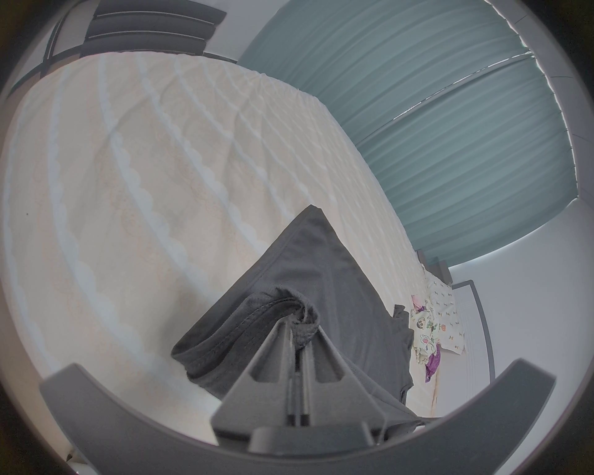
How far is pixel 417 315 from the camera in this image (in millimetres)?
510

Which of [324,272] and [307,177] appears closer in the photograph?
[324,272]

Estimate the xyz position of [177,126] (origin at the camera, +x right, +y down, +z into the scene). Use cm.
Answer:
(-15.7, -14.7, 15.7)

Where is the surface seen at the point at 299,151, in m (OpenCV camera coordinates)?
(0.010, -0.206, 0.357)

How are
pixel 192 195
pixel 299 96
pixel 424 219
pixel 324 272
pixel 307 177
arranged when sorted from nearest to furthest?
pixel 192 195 → pixel 324 272 → pixel 307 177 → pixel 299 96 → pixel 424 219

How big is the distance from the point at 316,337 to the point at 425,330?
70.5 centimetres

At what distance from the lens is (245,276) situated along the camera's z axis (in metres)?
0.160

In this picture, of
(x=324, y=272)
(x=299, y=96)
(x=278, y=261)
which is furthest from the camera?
(x=299, y=96)

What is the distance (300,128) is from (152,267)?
497 millimetres

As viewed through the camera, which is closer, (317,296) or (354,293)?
(317,296)

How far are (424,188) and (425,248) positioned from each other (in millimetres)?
683

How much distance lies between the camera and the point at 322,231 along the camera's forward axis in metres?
0.271

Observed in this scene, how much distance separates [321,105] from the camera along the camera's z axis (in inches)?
34.48

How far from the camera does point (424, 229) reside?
1373 millimetres

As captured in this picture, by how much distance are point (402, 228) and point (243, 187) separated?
48.53 inches

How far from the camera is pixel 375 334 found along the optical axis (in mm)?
285

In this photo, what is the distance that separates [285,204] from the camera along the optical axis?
245mm

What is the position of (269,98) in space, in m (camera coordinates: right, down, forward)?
(-0.077, -0.407, 0.375)

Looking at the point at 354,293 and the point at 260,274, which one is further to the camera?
the point at 354,293

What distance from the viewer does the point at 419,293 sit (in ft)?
2.514

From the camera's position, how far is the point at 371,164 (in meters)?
1.315

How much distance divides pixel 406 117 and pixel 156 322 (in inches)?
66.71

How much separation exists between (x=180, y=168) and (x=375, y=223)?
1.956 ft
